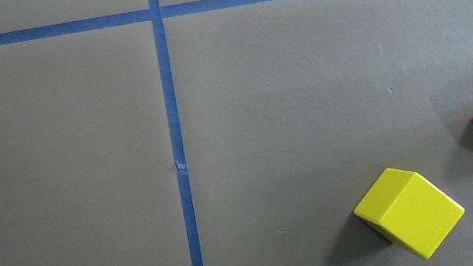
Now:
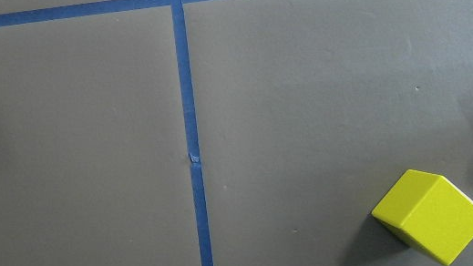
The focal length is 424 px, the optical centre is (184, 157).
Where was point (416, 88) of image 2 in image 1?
[390, 90]
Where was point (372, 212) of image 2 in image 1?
[354, 211]
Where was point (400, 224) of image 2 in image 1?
[379, 221]
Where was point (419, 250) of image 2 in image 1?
[401, 245]
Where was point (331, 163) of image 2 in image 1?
[312, 165]
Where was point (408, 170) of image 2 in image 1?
[386, 169]
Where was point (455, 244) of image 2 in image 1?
[433, 238]
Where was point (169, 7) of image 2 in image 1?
[149, 22]
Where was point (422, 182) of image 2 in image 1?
[399, 180]
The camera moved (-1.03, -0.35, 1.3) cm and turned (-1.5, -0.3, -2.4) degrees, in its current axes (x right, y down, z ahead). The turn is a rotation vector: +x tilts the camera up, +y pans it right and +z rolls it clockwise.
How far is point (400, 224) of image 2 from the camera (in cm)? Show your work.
Same point in image 1: (379, 221)
Lens distortion: small
Corrected for the turn = (379, 221) rotated by (1.5, 0.3, 2.4) degrees = (378, 218)
Parallax in x = 378 - 400 = -22 px
Pixels from centre = 378 - 184 = 194 px
Depth = (focal length * move right - pixels from centre * move ahead) / parallax = (424 * (-1.03) - 194 * 1.3) / (-22) = (-436.72 - 252.2) / (-22) = -688.92 / (-22) = 31.3 cm
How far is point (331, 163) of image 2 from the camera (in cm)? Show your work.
Same point in image 1: (312, 165)
Lens distortion: small
Corrected for the turn = (312, 165) rotated by (1.5, 0.3, 2.4) degrees = (314, 159)
Parallax in x = 314 - 331 = -17 px
Pixels from centre = 314 - 184 = 130 px
Depth = (focal length * move right - pixels from centre * move ahead) / parallax = (424 * (-1.03) - 130 * 1.3) / (-17) = (-436.72 - 169) / (-17) = -605.72 / (-17) = 35.6 cm
